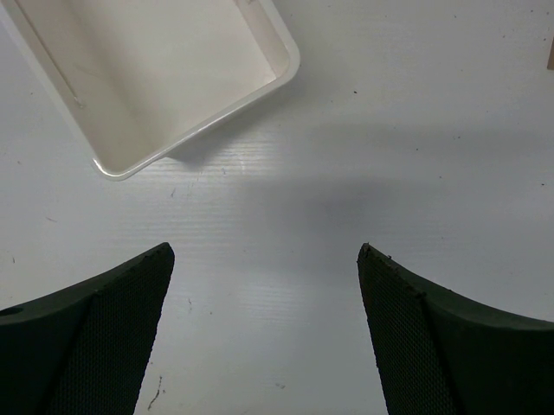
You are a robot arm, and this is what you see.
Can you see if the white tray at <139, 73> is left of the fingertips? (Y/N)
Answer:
Y
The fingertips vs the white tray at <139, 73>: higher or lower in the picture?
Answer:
lower
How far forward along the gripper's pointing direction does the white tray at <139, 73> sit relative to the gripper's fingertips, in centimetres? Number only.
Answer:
18.8
